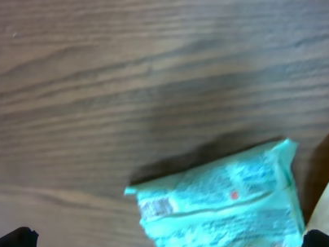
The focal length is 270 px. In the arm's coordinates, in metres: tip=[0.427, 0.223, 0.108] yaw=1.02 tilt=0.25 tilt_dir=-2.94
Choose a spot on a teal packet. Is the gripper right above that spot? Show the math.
Teal packet: at (219, 209)
Going straight down, the gripper lands at: (201, 156)
Gap right in the image ≈ 0.015 m
Gap up in the image ≈ -0.030 m
Image right, in the arm's axes = (cos(yaw), sin(yaw)) = (cos(1.02), sin(1.02)) = (0.523, 0.852)
Image up, in the arm's axes = (-sin(yaw), cos(yaw)) = (-0.852, 0.523)
Move = gap right × image right + gap up × image up = 0.015 × (0.523, 0.852) + (-0.030) × (-0.852, 0.523) = (0.033, -0.003) m
Target = tip + move = (0.427, 0.223) + (0.033, -0.003) = (0.460, 0.220) m
Length of the move = √(0.033² + (-0.003)²) = 0.033 m
Lined up (within 0.02 m)? 0.033 ≥ 0.02, so no
